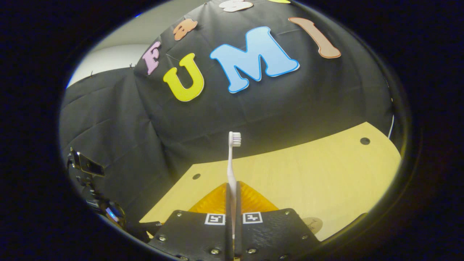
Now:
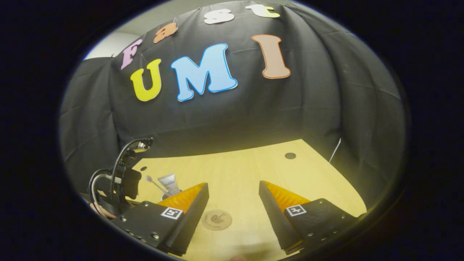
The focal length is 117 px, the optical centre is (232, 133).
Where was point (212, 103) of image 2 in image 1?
[273, 89]
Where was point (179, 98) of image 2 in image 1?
[231, 90]
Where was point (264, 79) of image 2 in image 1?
[323, 59]
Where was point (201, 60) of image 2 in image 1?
[246, 45]
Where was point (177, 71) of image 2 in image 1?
[220, 60]
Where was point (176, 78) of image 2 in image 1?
[221, 68]
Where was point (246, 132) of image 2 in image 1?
[316, 120]
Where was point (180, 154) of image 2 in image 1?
[240, 154]
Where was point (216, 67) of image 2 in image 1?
[268, 50]
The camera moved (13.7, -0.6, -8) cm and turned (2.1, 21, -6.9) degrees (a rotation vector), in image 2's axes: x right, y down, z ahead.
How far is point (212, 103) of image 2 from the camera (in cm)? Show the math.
In image 1: (273, 89)
Lens distortion: too large to triangulate
Depth ~ 58.3 cm
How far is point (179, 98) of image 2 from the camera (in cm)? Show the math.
In image 1: (231, 90)
Lens distortion: too large to triangulate
Depth ~ 60.8 cm
